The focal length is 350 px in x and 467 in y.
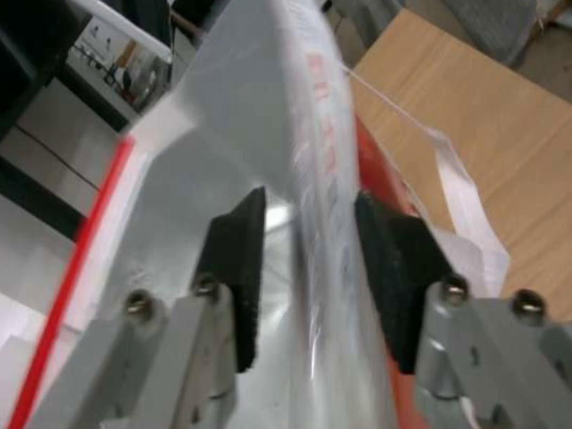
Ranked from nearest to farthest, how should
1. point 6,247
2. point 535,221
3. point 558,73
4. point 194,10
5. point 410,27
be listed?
point 535,221 < point 410,27 < point 6,247 < point 558,73 < point 194,10

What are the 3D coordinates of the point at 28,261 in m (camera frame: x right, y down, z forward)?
(-0.578, 0.080, 0.760)

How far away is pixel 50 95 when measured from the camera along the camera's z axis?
1.029 metres

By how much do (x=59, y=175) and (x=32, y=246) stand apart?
19.6 centimetres

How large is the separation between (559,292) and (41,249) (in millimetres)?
952

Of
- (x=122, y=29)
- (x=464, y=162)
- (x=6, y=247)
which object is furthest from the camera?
(x=122, y=29)

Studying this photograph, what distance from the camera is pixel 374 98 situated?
1.917 feet

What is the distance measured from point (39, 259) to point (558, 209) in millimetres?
949

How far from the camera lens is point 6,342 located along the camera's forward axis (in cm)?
70.8

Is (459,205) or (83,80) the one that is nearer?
(459,205)

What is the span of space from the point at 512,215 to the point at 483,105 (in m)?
0.129

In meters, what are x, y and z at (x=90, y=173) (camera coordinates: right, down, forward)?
(-0.581, -0.090, 1.009)

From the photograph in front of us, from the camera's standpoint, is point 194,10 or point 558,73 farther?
point 194,10

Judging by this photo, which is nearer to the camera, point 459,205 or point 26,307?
point 459,205

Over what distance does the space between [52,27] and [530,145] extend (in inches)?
42.64

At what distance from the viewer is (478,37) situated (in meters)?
1.146

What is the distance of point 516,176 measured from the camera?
360mm

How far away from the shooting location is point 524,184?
13.81 inches

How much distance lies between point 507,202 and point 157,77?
66.04 inches

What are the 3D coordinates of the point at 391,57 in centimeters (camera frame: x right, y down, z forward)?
(18.4, -20.6, 59.7)

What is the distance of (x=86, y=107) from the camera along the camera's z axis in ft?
3.739

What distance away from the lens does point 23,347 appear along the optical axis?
0.695 meters

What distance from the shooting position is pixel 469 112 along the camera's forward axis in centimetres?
43.5
